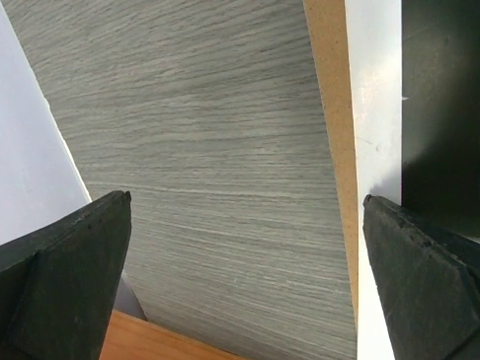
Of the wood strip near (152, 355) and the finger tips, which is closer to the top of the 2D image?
The finger tips are closer to the top edge than the wood strip near (152, 355).

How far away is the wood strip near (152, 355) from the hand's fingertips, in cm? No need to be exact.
It measures 20cm.

